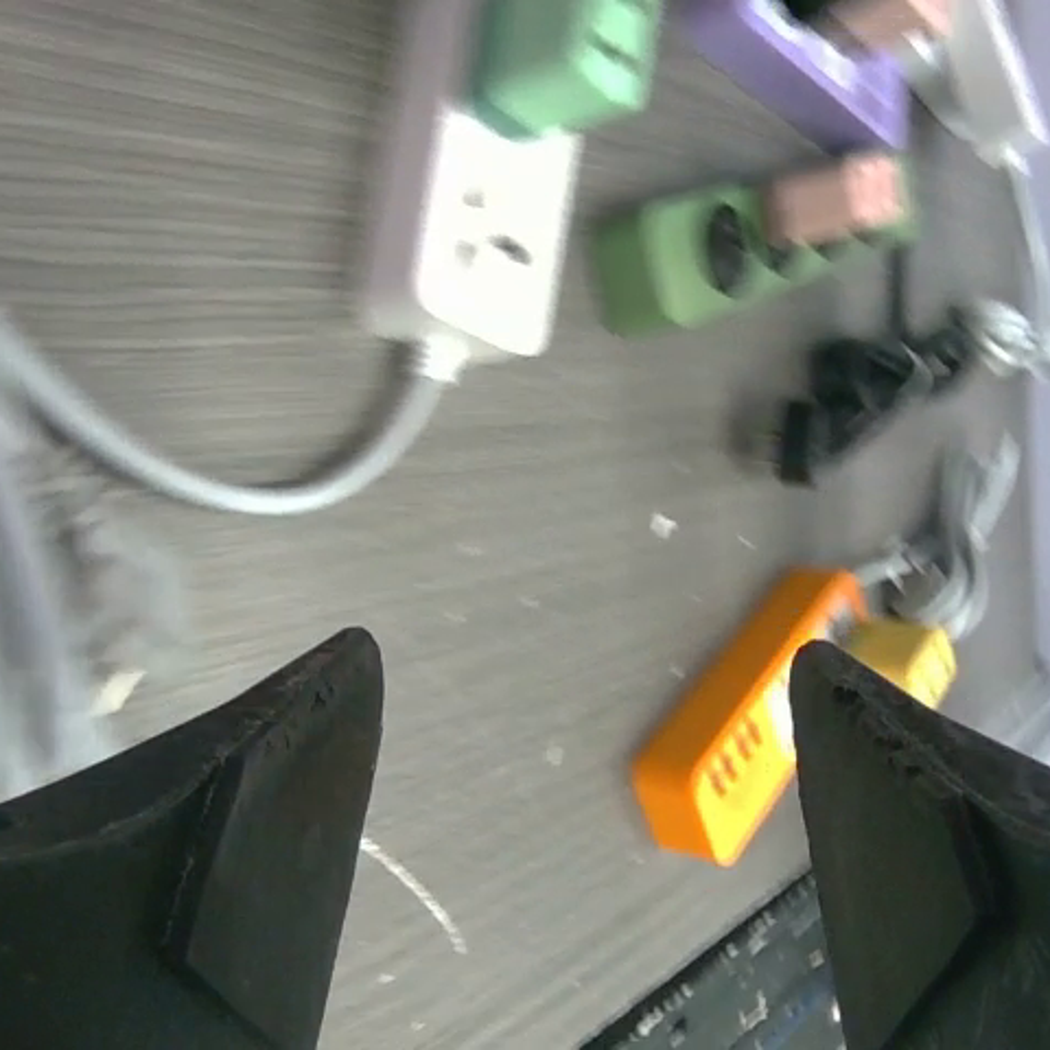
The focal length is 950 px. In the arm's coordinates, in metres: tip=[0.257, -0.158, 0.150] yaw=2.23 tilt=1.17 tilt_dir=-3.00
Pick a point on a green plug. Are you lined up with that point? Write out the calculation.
Green plug: at (567, 49)
Where the gripper would land if lowered vertically: (174, 621)
Gap right in the image ≈ 0.064 m
Gap up in the image ≈ 0.148 m
Image right, in the arm's axes = (cos(yaw), sin(yaw)) = (cos(2.23), sin(2.23)) = (-0.612, 0.790)
Image up, in the arm's axes = (-sin(yaw), cos(yaw)) = (-0.790, -0.612)
Move = gap right × image right + gap up × image up = 0.064 × (-0.612, 0.790) + 0.148 × (-0.790, -0.612) = (-0.156, -0.040) m
Target = tip + move = (0.257, -0.158) + (-0.156, -0.040) = (0.101, -0.198) m
Distance to move = √((-0.156)² + (-0.040)²) = 0.161 m
Lined up (within 0.02 m)? 0.161 ≥ 0.02, so no
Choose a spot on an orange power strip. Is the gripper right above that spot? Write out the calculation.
Orange power strip: at (716, 764)
Where the gripper would land if lowered vertically: (174, 621)
Gap right in the image ≈ 0.204 m
Gap up in the image ≈ -0.062 m
Image right, in the arm's axes = (cos(yaw), sin(yaw)) = (cos(2.23), sin(2.23)) = (-0.612, 0.790)
Image up, in the arm's axes = (-sin(yaw), cos(yaw)) = (-0.790, -0.612)
Move = gap right × image right + gap up × image up = 0.204 × (-0.612, 0.790) + (-0.062) × (-0.790, -0.612) = (-0.076, 0.199) m
Target = tip + move = (0.257, -0.158) + (-0.076, 0.199) = (0.181, 0.041) m
Distance to move = √((-0.076)² + 0.199²) = 0.213 m
Lined up (within 0.02 m)? 0.213 ≥ 0.02, so no
